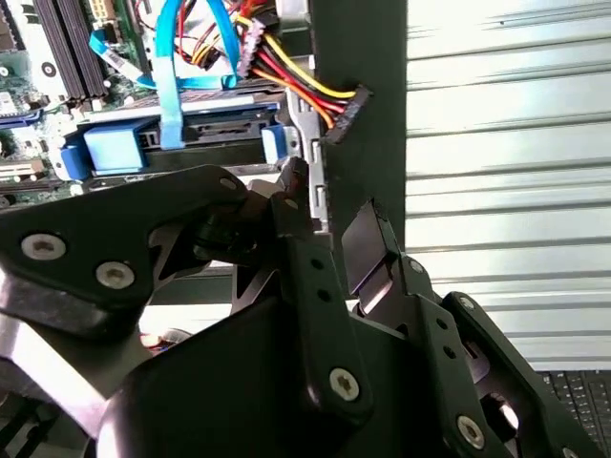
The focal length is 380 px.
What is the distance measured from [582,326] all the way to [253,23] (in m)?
0.461

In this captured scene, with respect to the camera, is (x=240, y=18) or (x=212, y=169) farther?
(x=240, y=18)

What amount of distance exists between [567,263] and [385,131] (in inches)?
12.88

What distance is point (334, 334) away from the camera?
0.074 m

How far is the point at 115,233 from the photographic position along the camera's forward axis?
0.246ft

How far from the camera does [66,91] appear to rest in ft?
1.023

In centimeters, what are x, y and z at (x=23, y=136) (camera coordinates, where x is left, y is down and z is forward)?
(25.7, -8.3, 34.2)

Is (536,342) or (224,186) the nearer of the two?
(224,186)

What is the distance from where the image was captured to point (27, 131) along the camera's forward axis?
1.113 feet

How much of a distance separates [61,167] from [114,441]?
0.185 meters

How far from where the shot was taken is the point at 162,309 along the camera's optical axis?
0.450 metres

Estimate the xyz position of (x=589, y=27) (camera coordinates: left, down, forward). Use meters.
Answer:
(-0.214, -0.150, 0.281)

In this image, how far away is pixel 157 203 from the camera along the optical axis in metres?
0.088

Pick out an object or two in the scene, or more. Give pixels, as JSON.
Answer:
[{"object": "disk", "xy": [205, 130]}]

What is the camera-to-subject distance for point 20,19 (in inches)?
11.48

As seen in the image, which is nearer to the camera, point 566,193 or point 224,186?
point 224,186

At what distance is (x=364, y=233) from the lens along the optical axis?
0.145m

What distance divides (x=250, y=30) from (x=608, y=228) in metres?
0.383
